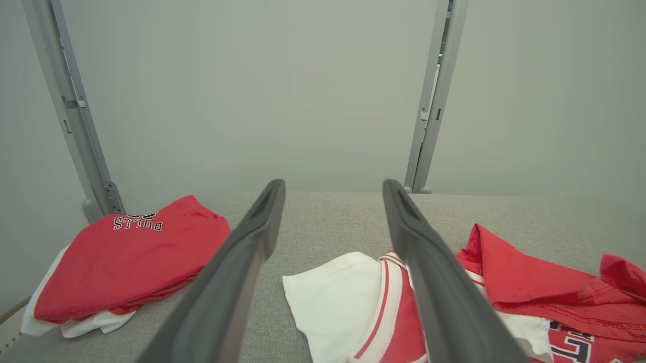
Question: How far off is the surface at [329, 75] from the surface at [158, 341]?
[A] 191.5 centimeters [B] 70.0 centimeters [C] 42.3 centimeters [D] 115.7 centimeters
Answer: B

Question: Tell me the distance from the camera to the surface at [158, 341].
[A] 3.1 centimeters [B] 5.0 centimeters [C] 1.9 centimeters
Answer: B

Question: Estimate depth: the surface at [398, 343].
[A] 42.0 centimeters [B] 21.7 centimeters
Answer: B

